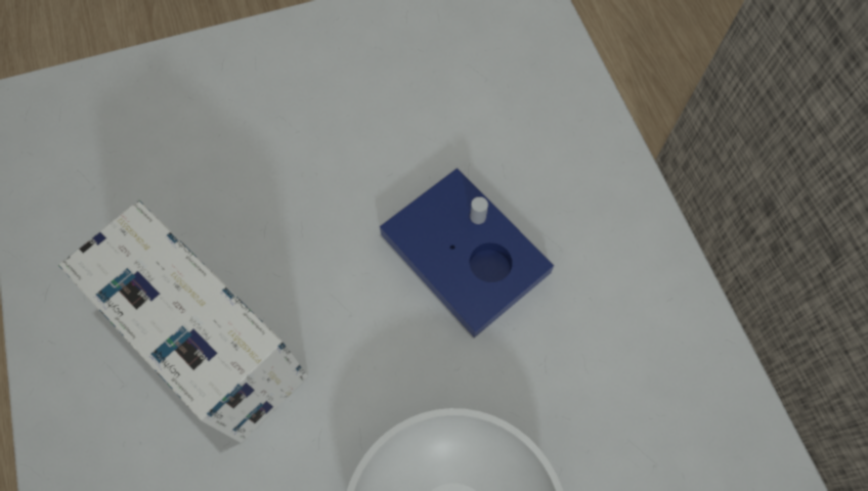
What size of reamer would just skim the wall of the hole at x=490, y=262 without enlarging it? 34 mm
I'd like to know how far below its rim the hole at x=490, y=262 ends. 15 mm
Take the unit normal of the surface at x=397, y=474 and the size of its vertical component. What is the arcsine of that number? 56°
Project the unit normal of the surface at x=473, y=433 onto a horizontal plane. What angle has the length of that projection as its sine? 50°
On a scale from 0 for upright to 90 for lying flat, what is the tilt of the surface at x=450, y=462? 63°
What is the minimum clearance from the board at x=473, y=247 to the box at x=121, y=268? 115 mm
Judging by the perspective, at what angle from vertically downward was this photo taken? 24°
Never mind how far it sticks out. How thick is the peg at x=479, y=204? 13 mm
